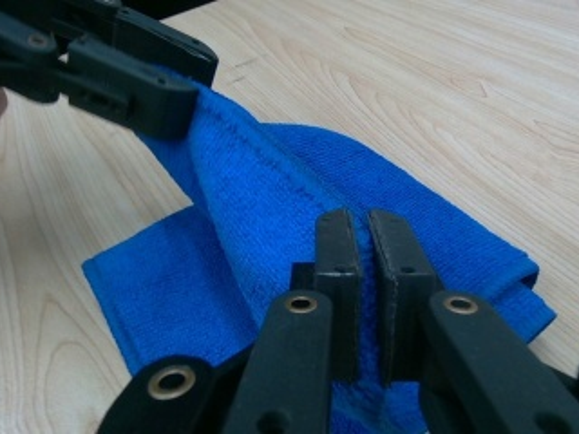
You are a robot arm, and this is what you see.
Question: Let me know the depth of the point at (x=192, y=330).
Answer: 166 millimeters

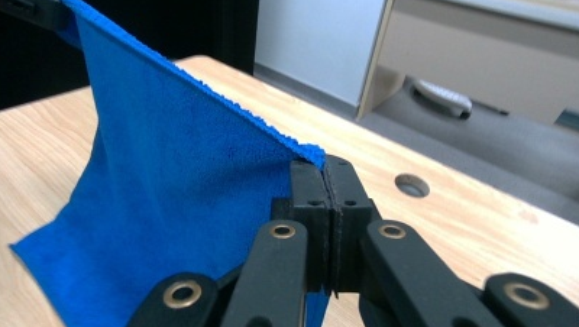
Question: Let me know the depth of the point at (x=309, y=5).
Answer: 1619 millimeters

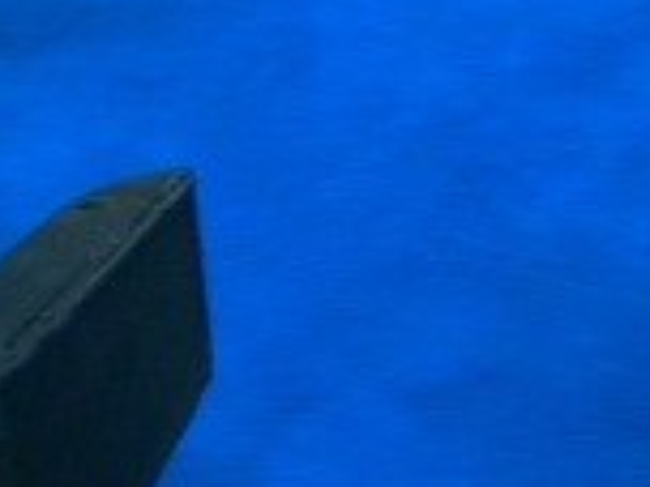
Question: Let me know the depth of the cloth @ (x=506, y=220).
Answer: 188 millimeters

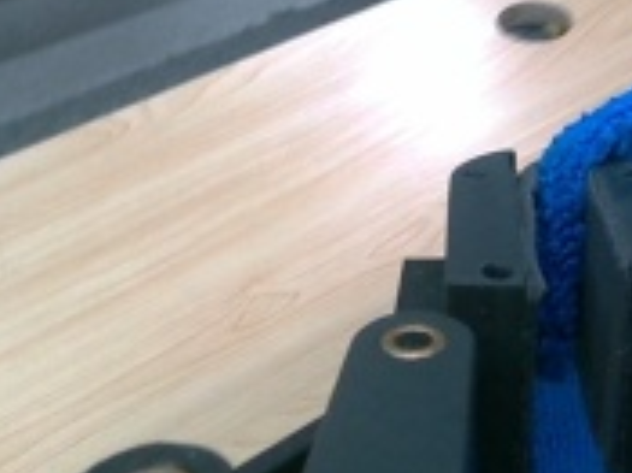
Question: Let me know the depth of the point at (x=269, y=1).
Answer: 1657 millimeters

